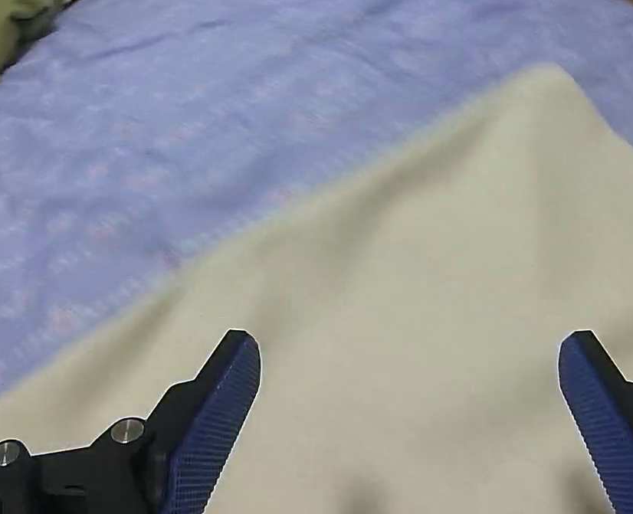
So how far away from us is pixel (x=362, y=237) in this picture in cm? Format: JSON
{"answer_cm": 25.3}

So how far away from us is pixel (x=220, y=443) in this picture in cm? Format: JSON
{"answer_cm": 9.5}

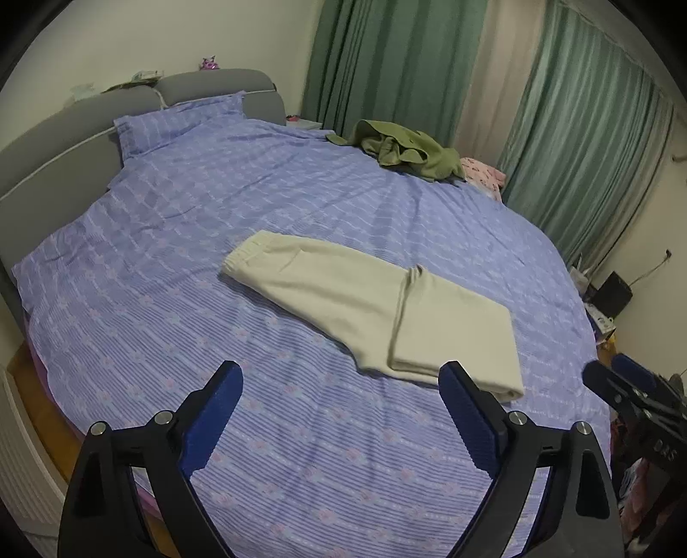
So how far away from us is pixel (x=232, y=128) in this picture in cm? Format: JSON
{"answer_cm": 82.9}

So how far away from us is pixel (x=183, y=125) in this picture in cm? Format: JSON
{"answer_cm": 77.5}

